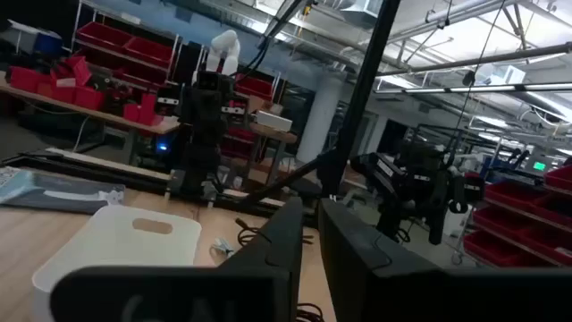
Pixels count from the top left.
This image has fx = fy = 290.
which nearer point 490,232 vs point 463,91: point 490,232
point 211,31 range from camera: 3.88 m
distance point 211,31 to point 508,105: 4.06 m
depth to point 537,97: 3.53 m
